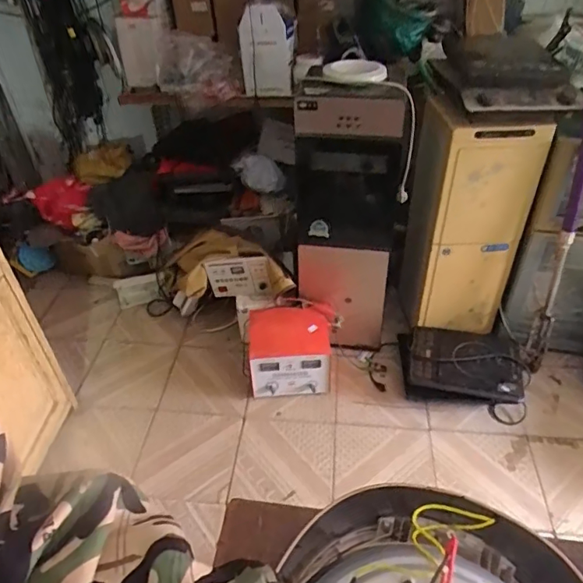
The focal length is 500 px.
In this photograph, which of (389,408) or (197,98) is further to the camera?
(389,408)

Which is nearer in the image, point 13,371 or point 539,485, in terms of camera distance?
point 13,371

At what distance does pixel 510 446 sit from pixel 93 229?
4.855 feet

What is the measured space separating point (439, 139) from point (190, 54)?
37.93 inches

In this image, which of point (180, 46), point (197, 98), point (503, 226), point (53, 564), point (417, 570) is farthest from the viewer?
point (503, 226)

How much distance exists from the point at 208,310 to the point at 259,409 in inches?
15.97

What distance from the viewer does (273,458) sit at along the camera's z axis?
4.841ft

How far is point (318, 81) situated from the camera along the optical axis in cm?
116.7

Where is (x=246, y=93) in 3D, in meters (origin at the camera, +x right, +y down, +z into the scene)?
(-0.122, -0.539, 1.369)

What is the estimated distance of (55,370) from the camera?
1.494 meters

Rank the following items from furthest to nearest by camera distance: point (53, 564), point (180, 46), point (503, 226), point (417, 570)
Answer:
point (503, 226), point (180, 46), point (417, 570), point (53, 564)

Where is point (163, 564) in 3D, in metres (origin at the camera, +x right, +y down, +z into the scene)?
(-0.074, 0.158, 0.290)

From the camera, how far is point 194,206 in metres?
1.670

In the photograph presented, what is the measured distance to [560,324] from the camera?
1.724m

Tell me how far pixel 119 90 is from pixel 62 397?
2.892 feet

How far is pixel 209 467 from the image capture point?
1.453 metres

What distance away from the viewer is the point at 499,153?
1.331m

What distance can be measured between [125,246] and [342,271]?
0.752 meters

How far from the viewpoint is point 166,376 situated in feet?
5.325

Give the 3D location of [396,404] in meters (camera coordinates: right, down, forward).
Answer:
(0.330, 0.357, 1.578)

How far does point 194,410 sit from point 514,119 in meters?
1.229

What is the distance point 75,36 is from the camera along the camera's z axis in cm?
117.4

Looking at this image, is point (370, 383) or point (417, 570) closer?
point (417, 570)
